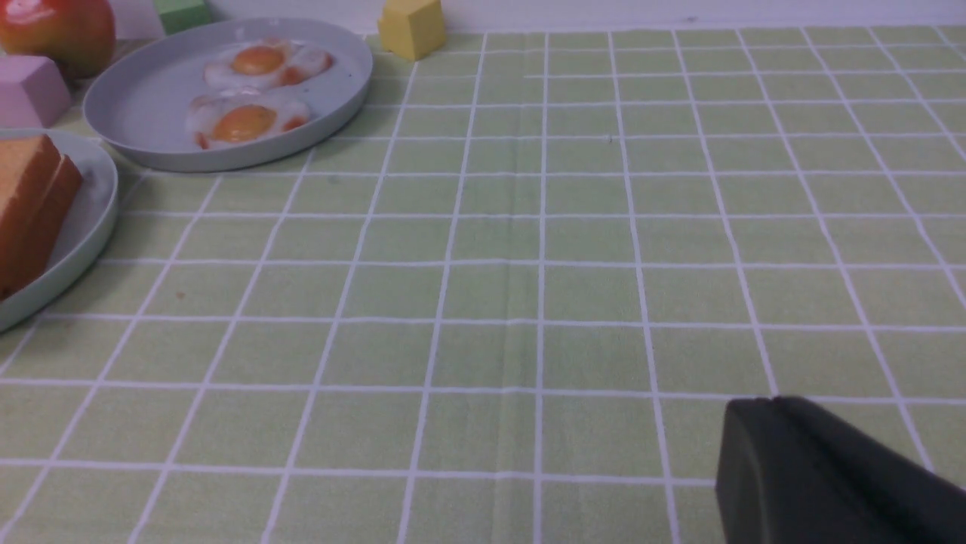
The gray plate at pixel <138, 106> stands 2.1 cm high.
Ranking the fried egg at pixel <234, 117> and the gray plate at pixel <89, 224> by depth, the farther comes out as the fried egg.
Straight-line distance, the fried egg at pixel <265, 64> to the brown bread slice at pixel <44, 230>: 20.0 cm.
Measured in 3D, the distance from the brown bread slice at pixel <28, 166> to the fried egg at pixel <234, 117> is 12.6 cm.
